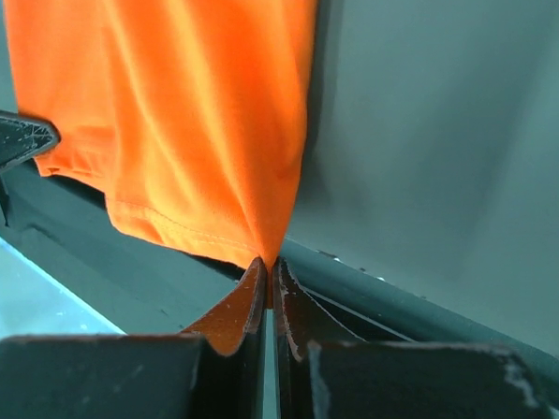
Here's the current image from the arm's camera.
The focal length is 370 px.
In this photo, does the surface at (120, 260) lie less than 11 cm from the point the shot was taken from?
No
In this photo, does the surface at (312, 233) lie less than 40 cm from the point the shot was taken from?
Yes
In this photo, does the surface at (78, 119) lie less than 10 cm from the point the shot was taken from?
No
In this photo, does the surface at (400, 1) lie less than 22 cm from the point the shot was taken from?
Yes
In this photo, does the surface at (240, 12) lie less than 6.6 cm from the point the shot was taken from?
No
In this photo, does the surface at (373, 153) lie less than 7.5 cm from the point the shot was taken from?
No
